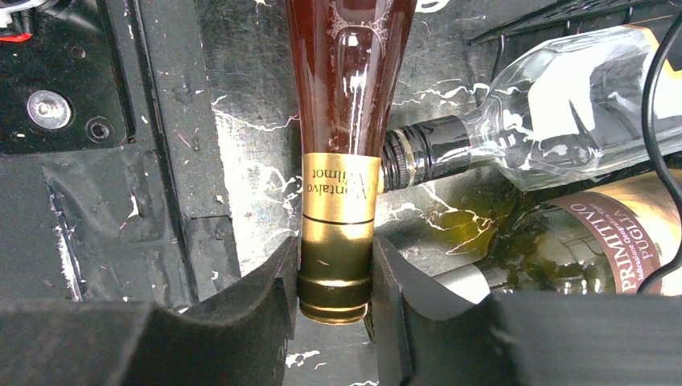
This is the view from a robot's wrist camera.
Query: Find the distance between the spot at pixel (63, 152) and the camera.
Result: Its depth is about 0.196 m.
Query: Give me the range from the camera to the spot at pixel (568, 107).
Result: That's 0.155 m.
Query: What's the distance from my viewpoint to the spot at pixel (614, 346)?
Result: Roughly 0.031 m from the viewpoint.
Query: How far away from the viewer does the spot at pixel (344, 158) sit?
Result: Around 0.129 m.
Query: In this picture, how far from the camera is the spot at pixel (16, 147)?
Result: About 0.189 m.
